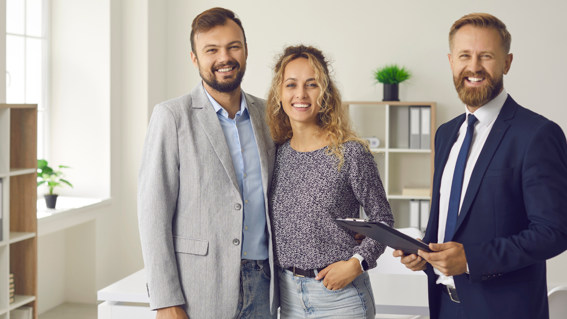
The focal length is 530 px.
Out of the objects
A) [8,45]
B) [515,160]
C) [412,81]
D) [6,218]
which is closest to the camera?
[515,160]

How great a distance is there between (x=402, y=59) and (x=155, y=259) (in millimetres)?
4003

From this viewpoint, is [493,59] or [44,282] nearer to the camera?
[493,59]

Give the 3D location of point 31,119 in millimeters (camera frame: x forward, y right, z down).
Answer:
(3165, -1520, -242)

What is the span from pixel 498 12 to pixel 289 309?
166 inches

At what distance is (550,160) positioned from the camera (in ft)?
4.30

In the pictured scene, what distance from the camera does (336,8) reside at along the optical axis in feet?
16.8

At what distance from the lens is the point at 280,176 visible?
168 centimetres

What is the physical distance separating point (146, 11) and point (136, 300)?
3413 mm

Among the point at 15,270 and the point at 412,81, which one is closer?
the point at 15,270

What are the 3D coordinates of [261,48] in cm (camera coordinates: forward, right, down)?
(521, -22, -108)

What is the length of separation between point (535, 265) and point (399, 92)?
380 cm

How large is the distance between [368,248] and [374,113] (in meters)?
3.60

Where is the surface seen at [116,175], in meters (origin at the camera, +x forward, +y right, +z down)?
(4.84, -1.53, 0.15)

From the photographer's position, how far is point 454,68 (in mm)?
1511

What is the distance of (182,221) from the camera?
5.18ft

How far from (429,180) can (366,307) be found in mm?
3618

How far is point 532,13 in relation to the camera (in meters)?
4.88

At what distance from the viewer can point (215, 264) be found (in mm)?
1563

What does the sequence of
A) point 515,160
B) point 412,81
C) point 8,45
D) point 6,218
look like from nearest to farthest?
point 515,160 → point 6,218 → point 8,45 → point 412,81

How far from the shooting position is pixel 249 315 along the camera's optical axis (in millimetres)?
1643

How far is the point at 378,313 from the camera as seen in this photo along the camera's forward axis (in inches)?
80.8

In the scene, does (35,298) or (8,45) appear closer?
(35,298)
